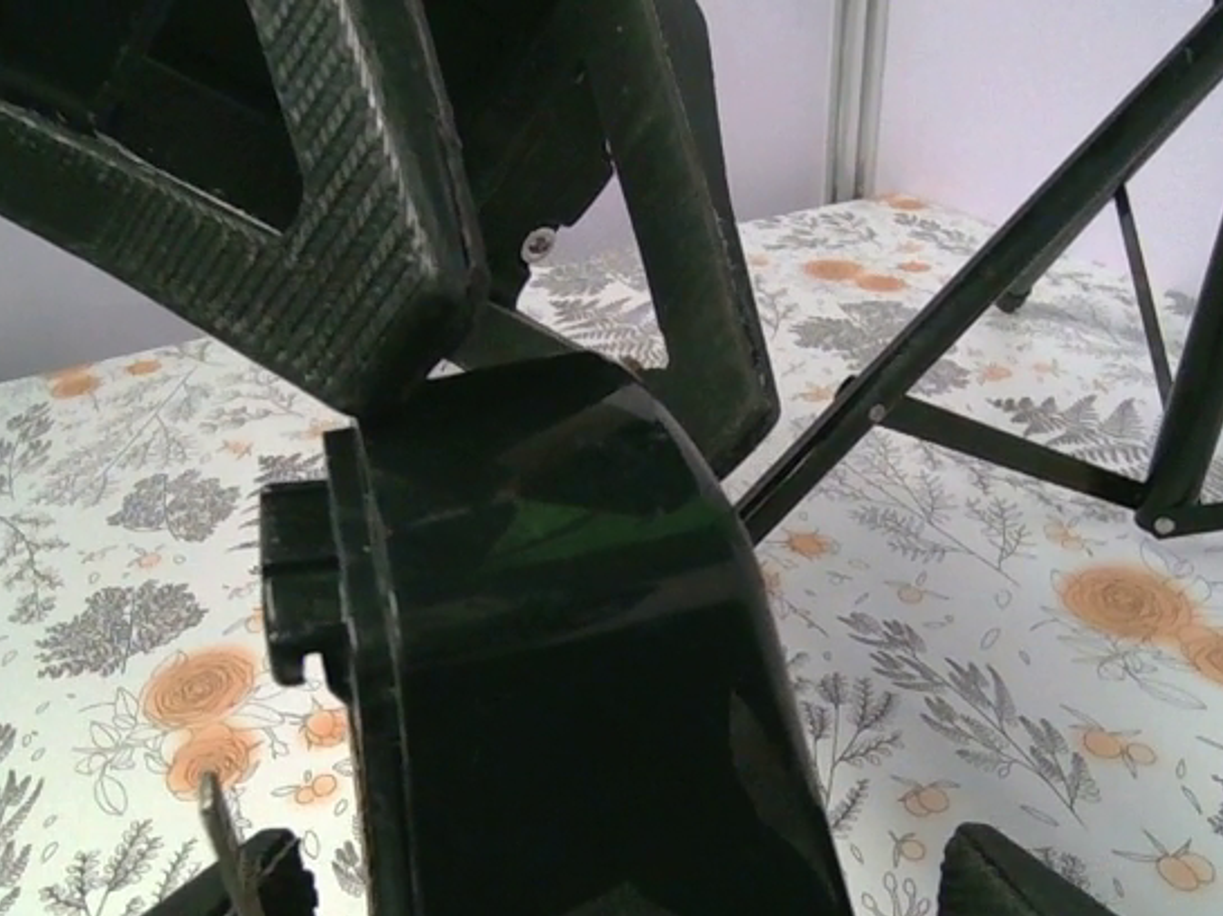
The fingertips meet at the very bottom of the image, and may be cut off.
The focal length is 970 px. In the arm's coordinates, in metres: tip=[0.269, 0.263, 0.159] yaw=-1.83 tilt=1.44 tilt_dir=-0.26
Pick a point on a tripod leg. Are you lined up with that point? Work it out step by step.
Tripod leg: pixel (1201, 409)
Spot straight below the gripper: (633, 890)
Offset right in the image: about 0.188 m
Offset up in the image: about 0.237 m
Image right, in the arm's axes = (cos(yaw), sin(yaw)) = (cos(-1.83), sin(-1.83)) = (-0.256, -0.967)
Image up, in the arm's axes = (-sin(yaw), cos(yaw)) = (0.967, -0.256)
Move = offset right * image right + offset up * image up = 0.188 * (-0.256, -0.967) + 0.237 * (0.967, -0.256) = (0.181, -0.242) m
New position = tip + move = (0.269, 0.263) + (0.181, -0.242) = (0.450, 0.021) m
Length of the move = sqrt(0.181^2 + (-0.242)^2) = 0.302 m
Lined up (within 0.02 m)? 0.302 >= 0.02, so no
